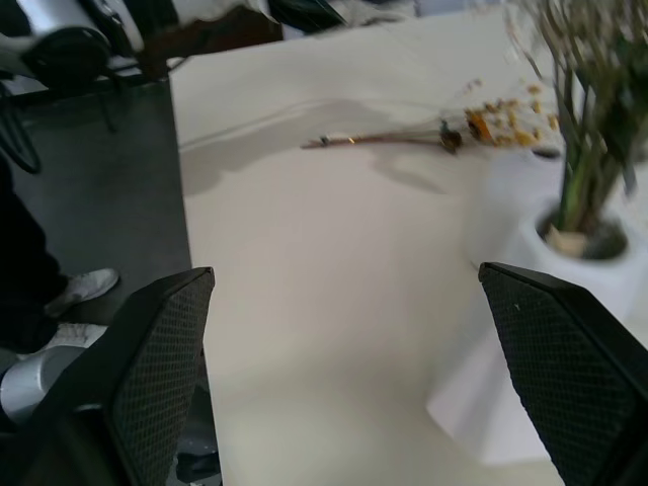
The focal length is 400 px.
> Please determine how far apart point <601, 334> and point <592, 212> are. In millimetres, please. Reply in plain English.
Just about 95 mm.
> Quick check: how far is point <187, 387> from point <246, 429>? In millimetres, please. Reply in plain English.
Around 178 mm, point to point.
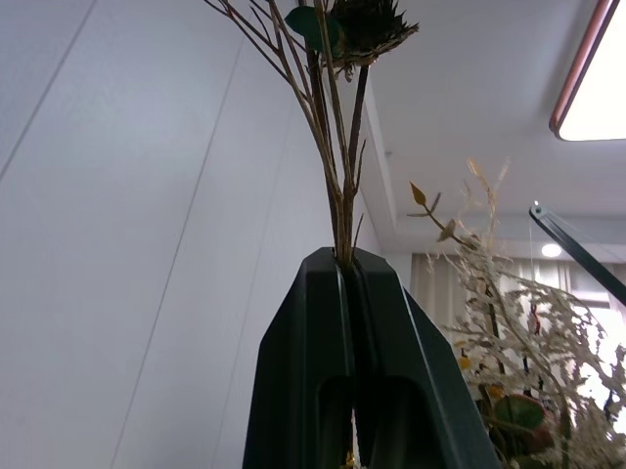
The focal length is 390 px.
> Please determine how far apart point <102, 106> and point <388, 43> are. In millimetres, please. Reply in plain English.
Just about 550 mm.
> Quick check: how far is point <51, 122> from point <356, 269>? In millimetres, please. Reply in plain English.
Around 527 mm, point to point.
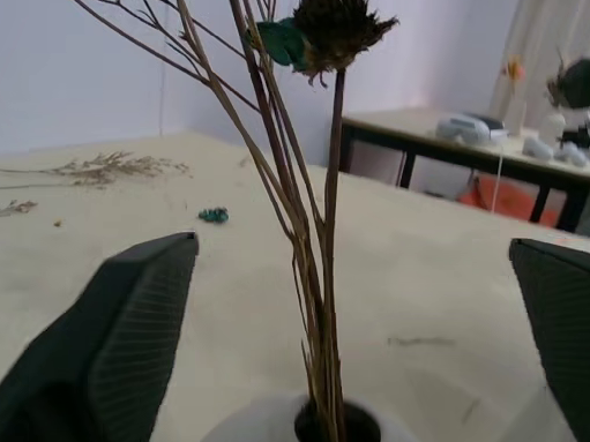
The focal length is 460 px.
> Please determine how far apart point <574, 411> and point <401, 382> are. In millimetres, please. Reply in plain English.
Just about 195 mm.
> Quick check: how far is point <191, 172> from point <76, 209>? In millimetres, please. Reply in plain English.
Around 206 mm, point to point.
